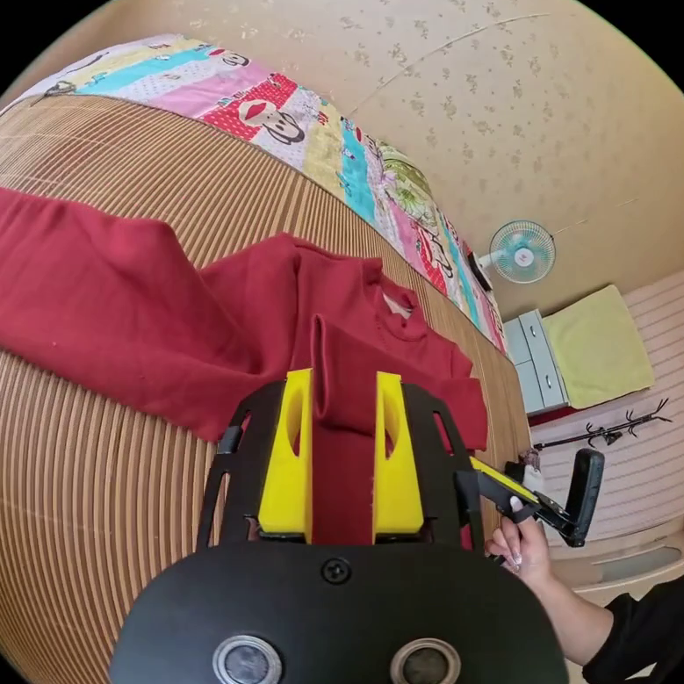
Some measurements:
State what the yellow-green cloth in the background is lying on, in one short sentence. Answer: The yellow-green cloth is draped over the drawer cabinet.
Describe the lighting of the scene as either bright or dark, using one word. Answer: Bright
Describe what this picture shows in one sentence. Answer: A black gripper with yellow fingers is positioned at a red sweatshirt laid on a striped mat, with colorful monkey-print bedding, a fan and a person's hand holding a second device nearby.
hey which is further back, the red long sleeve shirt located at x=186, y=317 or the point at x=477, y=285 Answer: Probably the point at x=477, y=285.
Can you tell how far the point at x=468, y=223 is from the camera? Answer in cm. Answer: It's roughly 133.0 cm from the lens.
